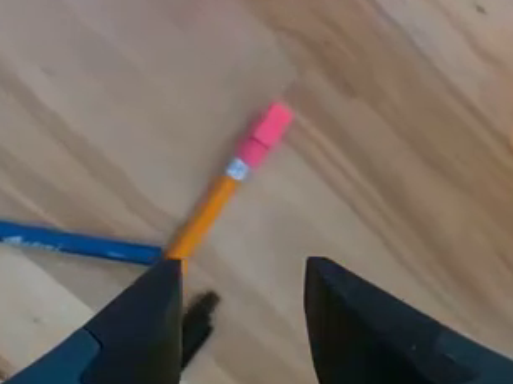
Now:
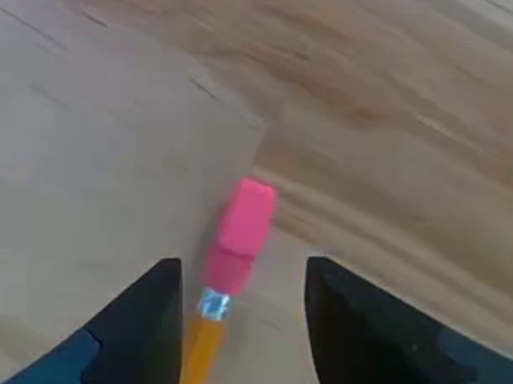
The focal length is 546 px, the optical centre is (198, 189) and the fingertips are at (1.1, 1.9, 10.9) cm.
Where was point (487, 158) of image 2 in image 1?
[409, 135]
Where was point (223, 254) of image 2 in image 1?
[252, 140]
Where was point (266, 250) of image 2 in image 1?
[279, 153]
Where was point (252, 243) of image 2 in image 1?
[271, 139]
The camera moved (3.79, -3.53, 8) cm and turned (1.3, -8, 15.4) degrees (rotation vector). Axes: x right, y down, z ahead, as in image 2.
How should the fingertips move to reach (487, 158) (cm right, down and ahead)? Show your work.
Same point in image 1: (409, 135)
Lens distortion: small
Corrected for the turn = (409, 135) rotated by (-1.3, 8, -15.4) degrees = (478, 76)
Shift in y = 76 - 158 = -82 px
Pixels from centre = 76 - 189 = -113 px
Depth = (focal length * move down - pixels from centre * move ahead) / shift = (546 * (-3.53) - (-113) * 8) / (-82) = (-1927.38 - (-904)) / (-82) = -1023.38 / (-82) = 12.5 cm
Right of the camera = (x - centre x) * depth / focal length = (487 - 198) * 12.5 / 546 = 6.6 cm
Down from the camera = (y - centre y) * depth / focal length = (158 - 189) * 12.5 / 546 = -0.7 cm
From the fingertips = (right, down, depth) - fingertips = (6.6, -0.7, 12.5) - (1.1, 1.9, 10.9) = (5.5, -2.6, 1.6) cm
If I closed now, would that point be between the fingertips? no
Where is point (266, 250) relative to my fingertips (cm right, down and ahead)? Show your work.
Same point in image 1: (279, 153)
Lens distortion: small
Corrected for the turn = (279, 153) rotated by (-1.3, 8, -15.4) degrees = (347, 133)
Shift in y = 133 - 250 = -117 px
Pixels from centre = 133 - 189 = -56 px
Depth = (focal length * move down - pixels from centre * move ahead) / shift = (546 * (-3.53) - (-56) * 8) / (-117) = (-1927.38 - (-448)) / (-117) = -1479.38 / (-117) = 12.6 cm
Right of the camera = (x - centre x) * depth / focal length = (266 - 198) * 12.6 / 546 = 1.6 cm
Down from the camera = (y - centre y) * depth / focal length = (250 - 189) * 12.6 / 546 = 1.4 cm
From the fingertips = (right, down, depth) - fingertips = (1.6, 1.4, 12.6) - (1.1, 1.9, 10.9) = (0.5, -0.5, 1.7) cm
If I closed now, would that point be between the fingertips? no
